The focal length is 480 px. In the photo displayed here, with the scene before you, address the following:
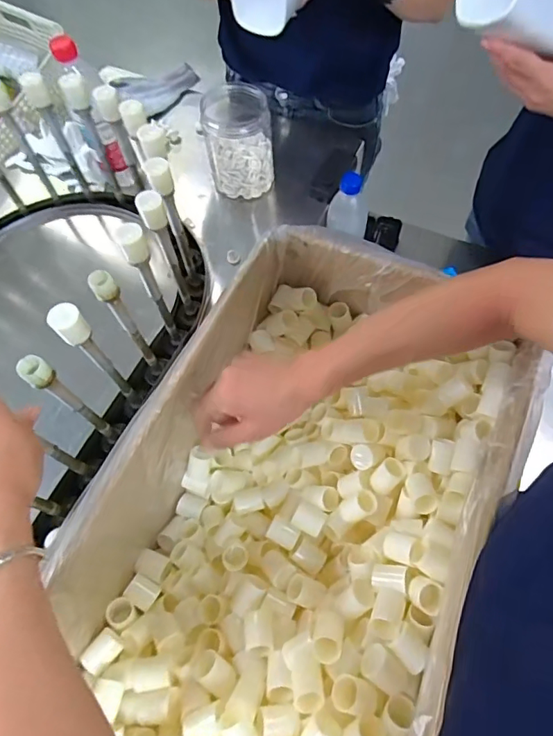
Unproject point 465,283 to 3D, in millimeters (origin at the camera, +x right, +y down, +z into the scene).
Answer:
(167, -75, 411)

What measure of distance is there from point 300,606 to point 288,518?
0.086m

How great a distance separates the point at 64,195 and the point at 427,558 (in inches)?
29.07

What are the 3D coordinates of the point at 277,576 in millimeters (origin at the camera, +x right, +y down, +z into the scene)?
(3, 219, 521)

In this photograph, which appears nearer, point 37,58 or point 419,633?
point 419,633

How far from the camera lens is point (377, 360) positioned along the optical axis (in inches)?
17.37

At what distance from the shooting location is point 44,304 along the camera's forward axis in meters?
0.895

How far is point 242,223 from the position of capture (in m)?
0.775

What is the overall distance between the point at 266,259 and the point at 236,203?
0.270 m

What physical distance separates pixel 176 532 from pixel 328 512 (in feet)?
0.629

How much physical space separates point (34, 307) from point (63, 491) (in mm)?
418

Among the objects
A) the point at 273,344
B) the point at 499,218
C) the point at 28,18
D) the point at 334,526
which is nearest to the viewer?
the point at 334,526

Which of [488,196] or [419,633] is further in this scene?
[488,196]

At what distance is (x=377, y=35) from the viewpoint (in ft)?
2.456

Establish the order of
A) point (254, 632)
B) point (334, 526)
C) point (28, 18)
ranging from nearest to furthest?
point (254, 632), point (334, 526), point (28, 18)

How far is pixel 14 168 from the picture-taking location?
830 mm

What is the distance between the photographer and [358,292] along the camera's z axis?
0.568 meters

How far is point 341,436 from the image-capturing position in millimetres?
549

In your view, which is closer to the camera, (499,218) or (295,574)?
(295,574)

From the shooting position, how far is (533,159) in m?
0.648

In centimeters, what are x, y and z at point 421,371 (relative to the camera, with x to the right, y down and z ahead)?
(16.8, 0.4, 54.3)

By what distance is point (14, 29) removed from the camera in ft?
3.008

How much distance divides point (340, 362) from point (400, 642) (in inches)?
9.93
